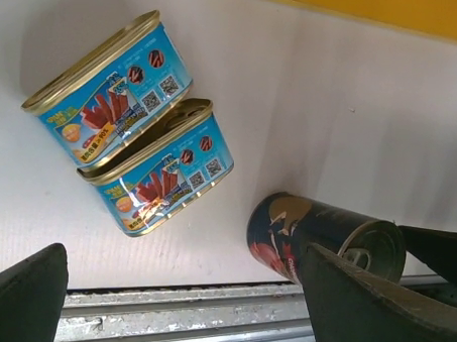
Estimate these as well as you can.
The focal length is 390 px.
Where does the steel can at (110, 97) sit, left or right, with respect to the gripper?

Left.

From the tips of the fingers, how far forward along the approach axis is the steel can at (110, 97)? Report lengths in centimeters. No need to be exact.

11 centimeters.

